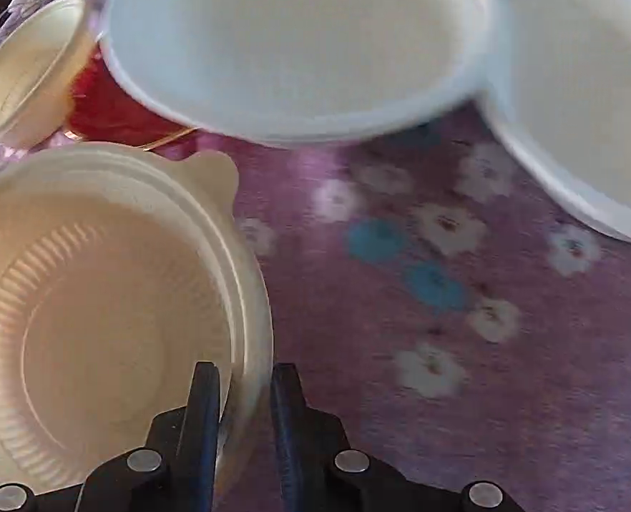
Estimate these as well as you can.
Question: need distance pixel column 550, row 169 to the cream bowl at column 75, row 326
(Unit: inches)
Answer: 6.7 in

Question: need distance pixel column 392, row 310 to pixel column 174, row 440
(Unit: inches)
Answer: 3.5 in

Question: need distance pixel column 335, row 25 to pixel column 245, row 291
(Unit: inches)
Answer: 5.2 in

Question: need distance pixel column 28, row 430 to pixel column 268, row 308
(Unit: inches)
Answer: 4.2 in

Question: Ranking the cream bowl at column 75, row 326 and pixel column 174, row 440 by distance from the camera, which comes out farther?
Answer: The cream bowl at column 75, row 326

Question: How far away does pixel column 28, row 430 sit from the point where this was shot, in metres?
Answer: 0.130 m

